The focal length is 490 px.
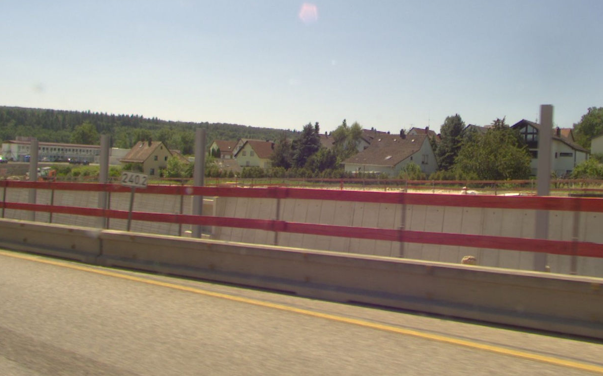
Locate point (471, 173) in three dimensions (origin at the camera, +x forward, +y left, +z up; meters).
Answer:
(53.98, -19.41, 1.57)

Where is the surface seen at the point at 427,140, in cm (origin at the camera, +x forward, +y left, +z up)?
(7468, -1993, 711)

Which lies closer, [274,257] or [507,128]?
[274,257]

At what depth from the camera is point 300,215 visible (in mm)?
39640

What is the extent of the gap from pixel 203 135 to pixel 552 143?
397 inches

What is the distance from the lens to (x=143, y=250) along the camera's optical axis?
286 inches

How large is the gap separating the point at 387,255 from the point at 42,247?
28.4 metres

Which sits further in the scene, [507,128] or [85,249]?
[507,128]

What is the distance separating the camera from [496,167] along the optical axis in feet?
192

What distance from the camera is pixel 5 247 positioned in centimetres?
938

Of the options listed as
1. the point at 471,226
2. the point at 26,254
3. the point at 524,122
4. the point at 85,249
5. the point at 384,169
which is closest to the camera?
the point at 85,249

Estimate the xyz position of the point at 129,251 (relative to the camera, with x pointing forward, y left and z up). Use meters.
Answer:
(7.47, 2.52, -0.90)

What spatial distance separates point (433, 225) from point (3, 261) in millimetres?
28689

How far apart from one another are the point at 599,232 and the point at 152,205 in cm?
3980

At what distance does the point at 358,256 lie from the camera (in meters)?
36.0

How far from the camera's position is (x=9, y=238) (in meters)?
9.46

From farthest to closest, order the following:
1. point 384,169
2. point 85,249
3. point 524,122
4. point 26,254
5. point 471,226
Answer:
point 524,122 → point 384,169 → point 471,226 → point 26,254 → point 85,249

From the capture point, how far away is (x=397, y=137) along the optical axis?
3051 inches

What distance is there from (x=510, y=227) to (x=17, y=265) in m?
28.5

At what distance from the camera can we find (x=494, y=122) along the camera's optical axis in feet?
234

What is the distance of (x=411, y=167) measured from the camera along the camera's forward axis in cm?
6655

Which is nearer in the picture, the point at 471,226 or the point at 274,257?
the point at 471,226

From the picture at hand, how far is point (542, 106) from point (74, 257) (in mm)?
8827
